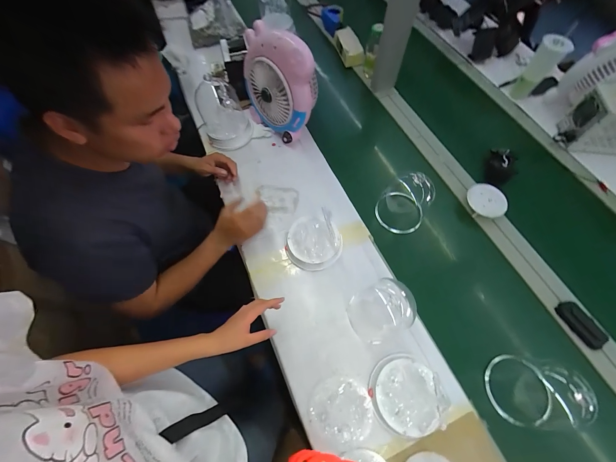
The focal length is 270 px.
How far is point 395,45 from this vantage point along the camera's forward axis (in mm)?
831

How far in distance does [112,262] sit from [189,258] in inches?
6.57

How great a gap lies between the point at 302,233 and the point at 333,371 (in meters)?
0.331

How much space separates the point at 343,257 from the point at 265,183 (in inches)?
14.67

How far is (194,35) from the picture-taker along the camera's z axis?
3.998 feet

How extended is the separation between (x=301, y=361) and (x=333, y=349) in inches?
3.08

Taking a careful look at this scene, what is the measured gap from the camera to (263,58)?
742 millimetres

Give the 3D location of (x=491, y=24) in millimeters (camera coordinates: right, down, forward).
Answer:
(621, -697, 913)

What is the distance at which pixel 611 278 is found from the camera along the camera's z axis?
760mm

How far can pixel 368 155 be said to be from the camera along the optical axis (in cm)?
139.8

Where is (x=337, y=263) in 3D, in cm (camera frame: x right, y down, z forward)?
(7.9, 8.5, 71.1)

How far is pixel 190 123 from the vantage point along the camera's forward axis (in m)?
1.172

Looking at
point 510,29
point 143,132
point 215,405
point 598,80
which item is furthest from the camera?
point 510,29

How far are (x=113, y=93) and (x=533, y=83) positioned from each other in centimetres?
116.4

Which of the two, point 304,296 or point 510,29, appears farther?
point 510,29

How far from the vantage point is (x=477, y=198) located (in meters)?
0.747

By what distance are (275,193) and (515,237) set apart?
26.36 inches

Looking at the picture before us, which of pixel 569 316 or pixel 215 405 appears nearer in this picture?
pixel 215 405

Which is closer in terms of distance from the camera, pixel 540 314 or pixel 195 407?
pixel 195 407

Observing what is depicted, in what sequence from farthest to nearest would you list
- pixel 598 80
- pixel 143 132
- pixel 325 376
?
pixel 598 80, pixel 325 376, pixel 143 132

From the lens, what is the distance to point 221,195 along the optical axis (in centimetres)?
82.4

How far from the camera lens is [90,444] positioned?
0.834ft

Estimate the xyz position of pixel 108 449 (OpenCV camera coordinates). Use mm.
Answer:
(-202, 221, 274)
